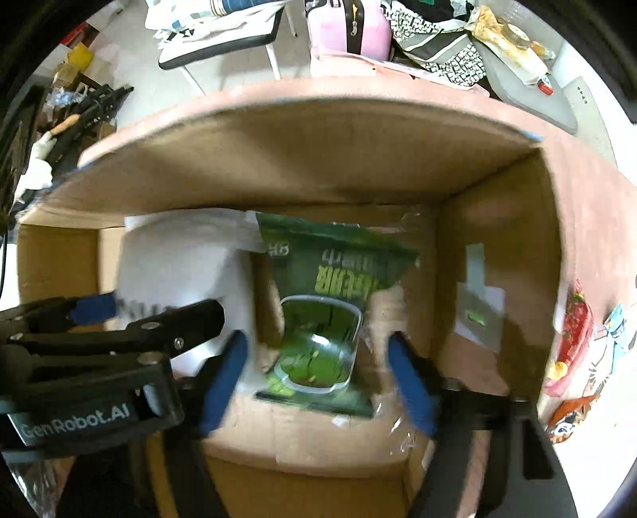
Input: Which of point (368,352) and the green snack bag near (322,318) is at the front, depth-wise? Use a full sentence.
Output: Out of point (368,352) and the green snack bag near (322,318), closest to the camera is the green snack bag near (322,318).
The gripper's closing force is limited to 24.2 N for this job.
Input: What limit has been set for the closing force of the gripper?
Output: The closing force is limited to 24.2 N.
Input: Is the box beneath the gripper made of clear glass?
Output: No, the box is made of brown cardboard.
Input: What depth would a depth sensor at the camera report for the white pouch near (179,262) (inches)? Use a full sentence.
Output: The distance between the lens and the white pouch near (179,262) is 4.7 inches.
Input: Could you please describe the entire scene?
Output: A black gripper with blue-tipped fingers reaches over an open cardboard box containing a green package and a pale, whitish one. Small, colourful wrapped items lie on a white surface to the right of the box. In the background there are a dark-topped stool, a pink and black item, patterned fabric and assorted clutter.
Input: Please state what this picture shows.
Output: The picture shows a wrist-level view of a black gripper with blue fingertips positioned over an open cardboard box that holds a green package and a whitish package.
